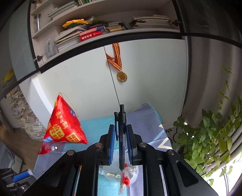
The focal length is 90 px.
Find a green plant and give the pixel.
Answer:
(211, 135)

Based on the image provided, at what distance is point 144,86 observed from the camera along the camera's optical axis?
1.854ft

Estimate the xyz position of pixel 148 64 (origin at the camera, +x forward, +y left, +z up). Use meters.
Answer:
(0.489, -0.166, 0.221)

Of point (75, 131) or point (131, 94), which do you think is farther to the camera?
point (131, 94)

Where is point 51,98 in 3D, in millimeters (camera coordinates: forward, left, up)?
(573, 520, 31)

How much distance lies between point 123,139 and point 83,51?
1.660 feet

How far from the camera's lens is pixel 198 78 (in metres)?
0.469

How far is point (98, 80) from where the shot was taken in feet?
1.738

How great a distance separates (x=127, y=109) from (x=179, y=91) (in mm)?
416

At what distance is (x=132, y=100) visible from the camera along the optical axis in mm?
620

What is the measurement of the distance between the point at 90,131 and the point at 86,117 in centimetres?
34.7

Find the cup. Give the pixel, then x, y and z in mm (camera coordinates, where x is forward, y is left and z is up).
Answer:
[133, 173], at (124, -22, -120)

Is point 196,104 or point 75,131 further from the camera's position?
point 196,104

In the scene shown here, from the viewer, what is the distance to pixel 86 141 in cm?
31.6

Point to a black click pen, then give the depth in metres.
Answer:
[122, 135], 0.117 metres

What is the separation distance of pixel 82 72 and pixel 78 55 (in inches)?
4.02

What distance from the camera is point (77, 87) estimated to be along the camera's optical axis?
0.541 meters

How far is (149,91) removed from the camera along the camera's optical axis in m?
0.590

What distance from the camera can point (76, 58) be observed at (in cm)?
44.2

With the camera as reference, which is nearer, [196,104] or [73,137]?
[73,137]
